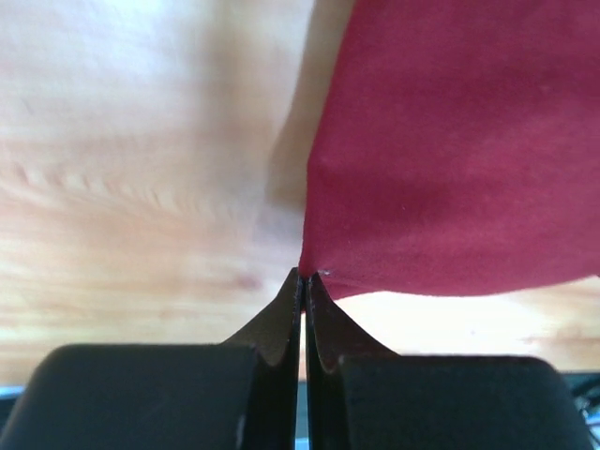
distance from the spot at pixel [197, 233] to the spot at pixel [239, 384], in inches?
Close to 5.5 in.
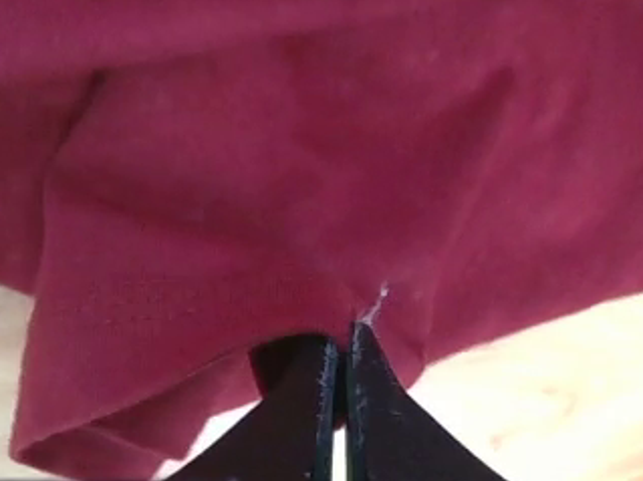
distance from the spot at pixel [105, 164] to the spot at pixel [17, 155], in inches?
Close to 0.7 in.
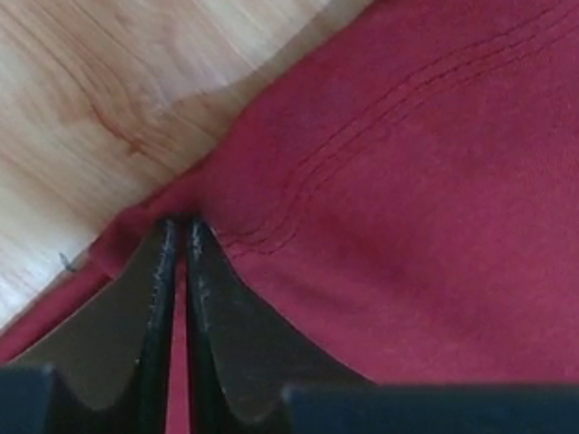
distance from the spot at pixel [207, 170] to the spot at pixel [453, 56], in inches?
Close to 2.1 in.
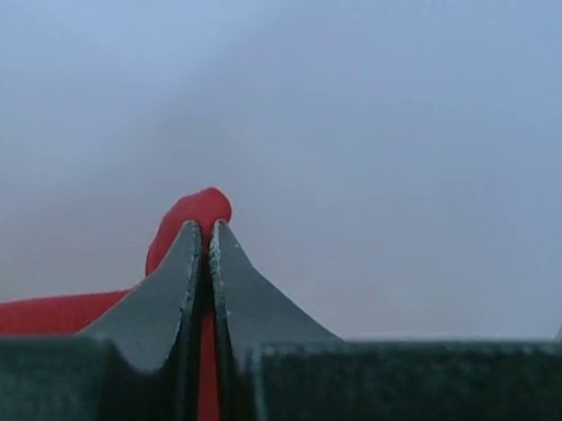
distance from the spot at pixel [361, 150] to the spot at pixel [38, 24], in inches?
Close to 13.1 in.
